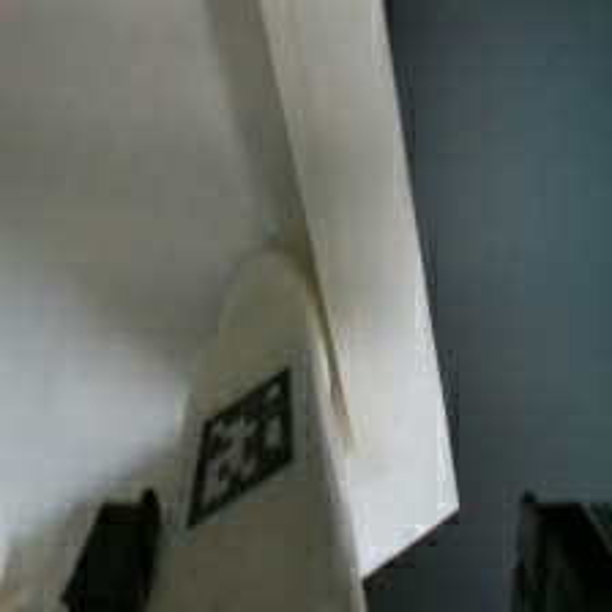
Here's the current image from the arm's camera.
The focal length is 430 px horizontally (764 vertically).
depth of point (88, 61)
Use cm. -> approximately 11.9 cm
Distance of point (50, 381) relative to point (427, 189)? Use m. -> approximately 0.125 m
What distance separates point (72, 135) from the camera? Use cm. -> approximately 12.2 cm
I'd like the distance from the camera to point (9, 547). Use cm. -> approximately 14.7 cm
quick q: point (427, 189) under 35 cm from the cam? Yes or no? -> yes
